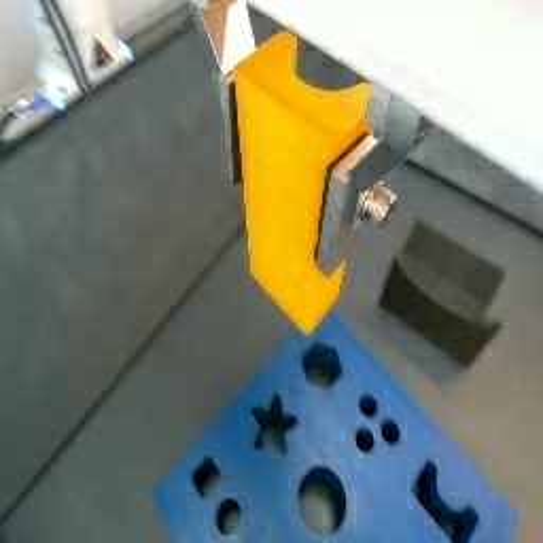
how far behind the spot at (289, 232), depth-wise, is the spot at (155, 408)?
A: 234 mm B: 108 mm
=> A
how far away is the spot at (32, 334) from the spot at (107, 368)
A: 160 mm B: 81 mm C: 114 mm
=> B
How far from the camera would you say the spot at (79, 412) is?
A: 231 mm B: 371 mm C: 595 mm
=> B
